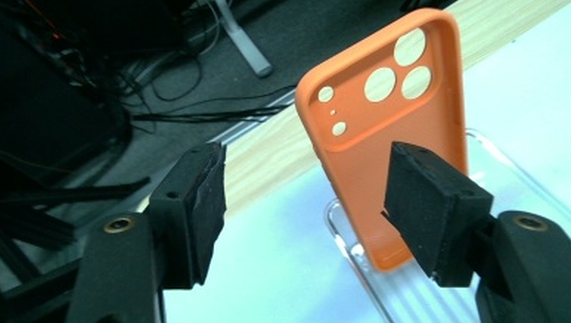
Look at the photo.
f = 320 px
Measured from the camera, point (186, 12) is 1.711 metres away.
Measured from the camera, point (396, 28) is 0.125 metres away.
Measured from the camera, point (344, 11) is 1.397 metres away.
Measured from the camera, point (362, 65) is 0.133 metres away.
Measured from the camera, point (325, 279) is 0.230 metres away.
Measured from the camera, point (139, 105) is 1.489 metres away.
